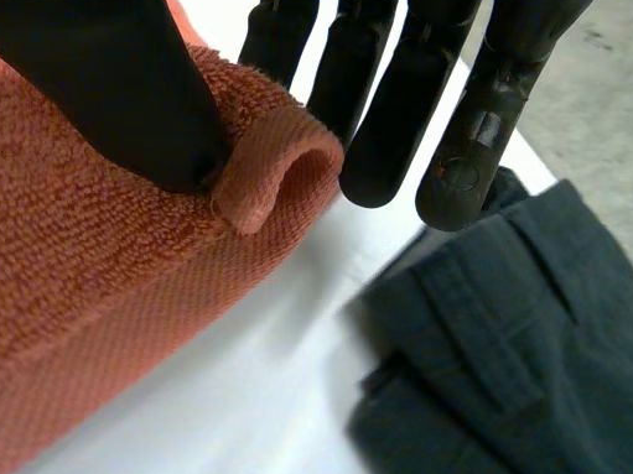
Operator: Judging by depth only, is the spot at x=619, y=379 nearer to the viewer than the spot at x=589, y=461? True or false?
Robot: False.
Operator: What distance is the spot at x=400, y=469 from the camera at?
Robot: 17.4cm.
Operator: What depth would a depth sensor at the camera report for the spot at x=429, y=392?
Robot: 17.8cm.
Operator: From where this photo was taken, how far away is the spot at x=164, y=459?
Robot: 13.7cm.
Operator: the depth at the spot at x=382, y=275?
Robot: 23.7cm.
Operator: I'd like the distance from the camera to the spot at x=226, y=404.
Robot: 15.7cm.
